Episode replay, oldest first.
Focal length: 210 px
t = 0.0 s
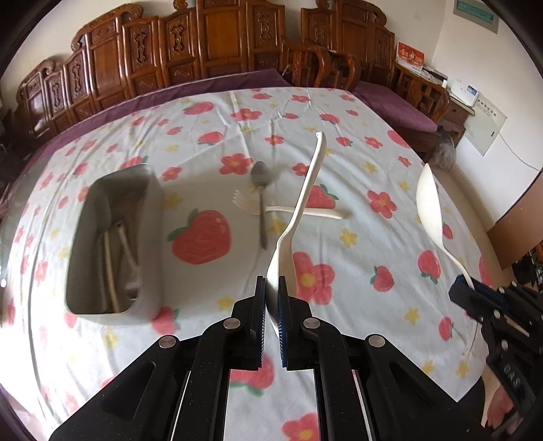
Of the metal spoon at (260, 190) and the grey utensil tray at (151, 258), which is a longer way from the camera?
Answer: metal spoon
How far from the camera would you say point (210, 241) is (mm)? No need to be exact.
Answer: 251
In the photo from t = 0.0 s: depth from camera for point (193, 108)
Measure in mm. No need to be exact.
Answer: 444
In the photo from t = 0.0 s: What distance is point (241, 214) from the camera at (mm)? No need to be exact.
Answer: 274
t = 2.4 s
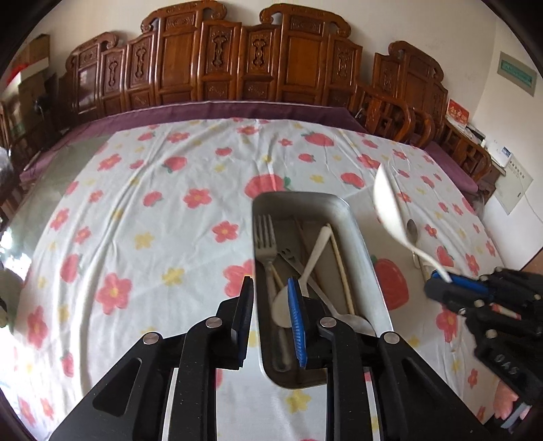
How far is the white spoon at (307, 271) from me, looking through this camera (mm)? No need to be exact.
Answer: 231
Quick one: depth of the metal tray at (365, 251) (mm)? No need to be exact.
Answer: 208
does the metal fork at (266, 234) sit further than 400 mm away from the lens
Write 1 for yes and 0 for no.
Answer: 0
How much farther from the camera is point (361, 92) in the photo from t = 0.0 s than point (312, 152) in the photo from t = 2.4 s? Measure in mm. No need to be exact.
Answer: 349
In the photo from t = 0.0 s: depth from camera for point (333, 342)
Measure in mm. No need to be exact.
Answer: 68
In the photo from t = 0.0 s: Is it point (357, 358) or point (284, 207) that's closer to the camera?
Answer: point (357, 358)
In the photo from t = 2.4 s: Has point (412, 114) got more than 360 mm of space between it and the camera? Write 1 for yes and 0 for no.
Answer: 1
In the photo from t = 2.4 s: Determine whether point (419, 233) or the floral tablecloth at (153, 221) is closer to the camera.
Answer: floral tablecloth at (153, 221)
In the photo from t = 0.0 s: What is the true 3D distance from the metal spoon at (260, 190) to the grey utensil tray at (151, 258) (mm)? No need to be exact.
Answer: 175
